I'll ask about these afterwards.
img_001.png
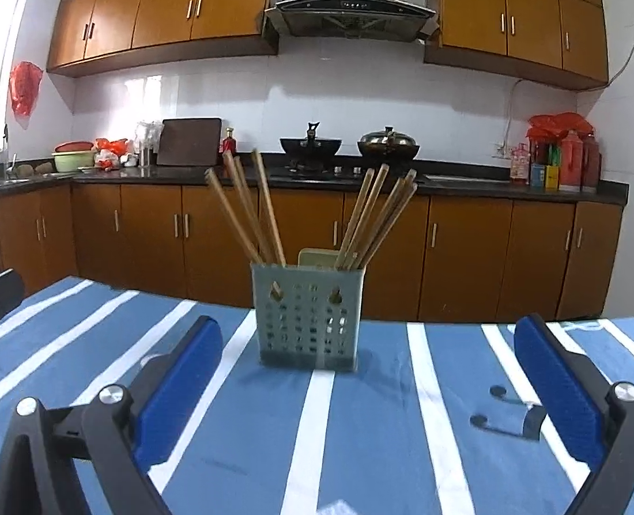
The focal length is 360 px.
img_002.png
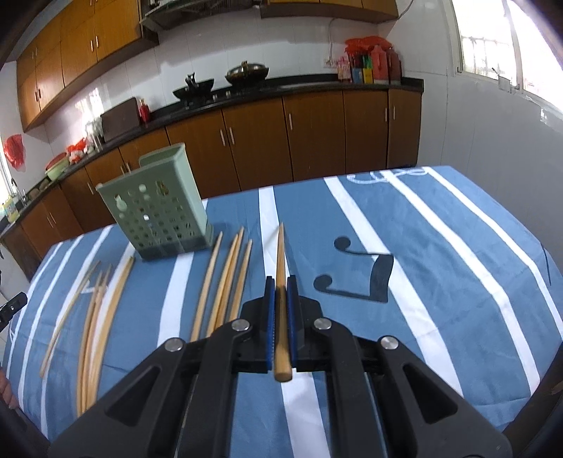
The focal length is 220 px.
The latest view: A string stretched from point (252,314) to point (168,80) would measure 198.4 cm.
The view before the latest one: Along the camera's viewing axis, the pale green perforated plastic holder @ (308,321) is 42.0 cm out.
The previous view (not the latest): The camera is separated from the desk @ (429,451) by 29.7 cm.
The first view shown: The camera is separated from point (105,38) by 152.8 cm.
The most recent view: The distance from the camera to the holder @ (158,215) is 25.0 cm.
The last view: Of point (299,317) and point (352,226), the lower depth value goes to point (299,317).
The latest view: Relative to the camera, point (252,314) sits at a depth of 8.1 cm.
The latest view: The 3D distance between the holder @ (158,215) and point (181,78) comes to 175.3 cm.
